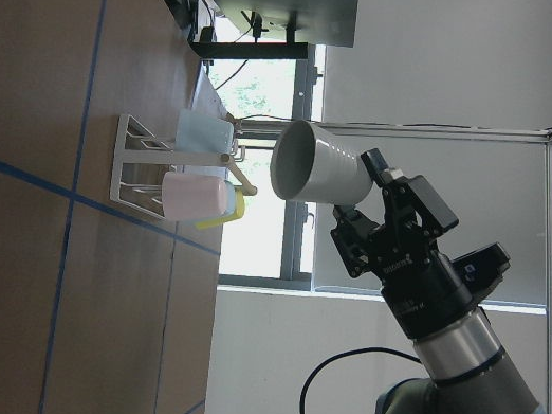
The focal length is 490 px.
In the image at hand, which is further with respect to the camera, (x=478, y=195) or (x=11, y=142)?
(x=478, y=195)

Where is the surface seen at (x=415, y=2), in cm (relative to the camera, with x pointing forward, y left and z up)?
(268.2, -75.8, 111.2)

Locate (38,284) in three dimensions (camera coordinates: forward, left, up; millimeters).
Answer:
(572, 272, -89)

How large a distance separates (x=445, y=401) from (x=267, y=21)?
995 mm

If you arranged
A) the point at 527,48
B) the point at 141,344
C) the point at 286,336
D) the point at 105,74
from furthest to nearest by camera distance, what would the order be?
the point at 527,48 → the point at 286,336 → the point at 141,344 → the point at 105,74

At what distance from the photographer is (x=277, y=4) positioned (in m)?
1.08

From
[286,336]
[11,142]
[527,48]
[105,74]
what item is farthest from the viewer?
[527,48]

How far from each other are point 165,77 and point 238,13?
344 mm

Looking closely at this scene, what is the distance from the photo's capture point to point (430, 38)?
265.0 cm

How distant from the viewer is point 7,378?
0.53m

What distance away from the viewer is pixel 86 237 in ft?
2.21

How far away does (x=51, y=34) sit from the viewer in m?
0.57

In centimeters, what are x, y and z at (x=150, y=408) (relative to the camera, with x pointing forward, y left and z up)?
(93.8, 23.9, -38.4)

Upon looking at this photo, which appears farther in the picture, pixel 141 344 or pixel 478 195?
pixel 478 195

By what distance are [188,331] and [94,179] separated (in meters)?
0.57

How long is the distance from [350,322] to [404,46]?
1498 mm

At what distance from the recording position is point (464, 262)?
0.51m

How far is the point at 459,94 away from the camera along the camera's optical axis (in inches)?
102.29

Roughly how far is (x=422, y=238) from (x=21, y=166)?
0.42 meters

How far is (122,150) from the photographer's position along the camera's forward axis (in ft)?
2.41

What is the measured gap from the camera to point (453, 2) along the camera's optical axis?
266.0cm

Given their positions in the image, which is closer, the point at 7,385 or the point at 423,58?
the point at 7,385

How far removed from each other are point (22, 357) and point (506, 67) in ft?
8.82
